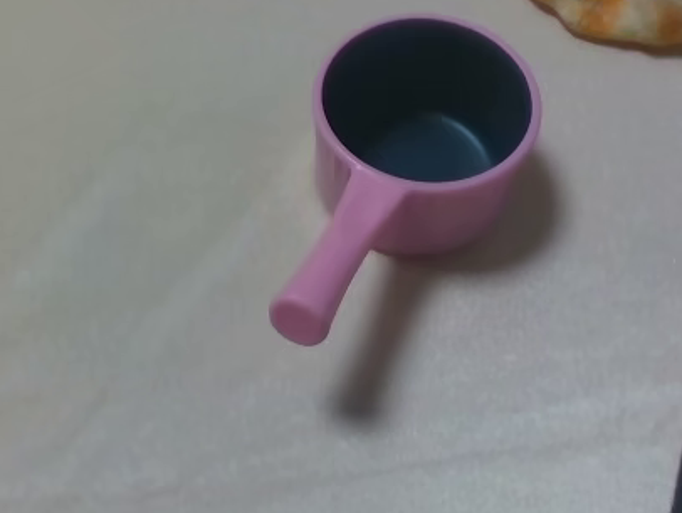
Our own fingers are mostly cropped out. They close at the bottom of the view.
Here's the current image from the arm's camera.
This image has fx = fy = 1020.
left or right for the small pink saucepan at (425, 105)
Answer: Right.
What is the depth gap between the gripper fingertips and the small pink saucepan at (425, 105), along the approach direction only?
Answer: 332 millimetres.
